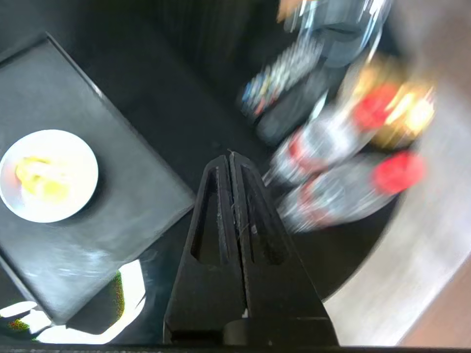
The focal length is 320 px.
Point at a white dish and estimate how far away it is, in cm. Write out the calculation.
Position in the image: (53, 145)
Edges: (47, 130), (47, 222)
Apparent size = 222 - 130 = 92 px
Physical size ~ 12.2 cm
Distance = focal length * physical size / apparent size = 320 * 12.2 / 92 = 42.4 cm
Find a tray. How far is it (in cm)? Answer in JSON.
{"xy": [29, 93], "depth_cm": 47.5}
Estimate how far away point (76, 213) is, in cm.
44.0
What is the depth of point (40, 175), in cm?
42.5
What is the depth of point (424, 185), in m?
1.07
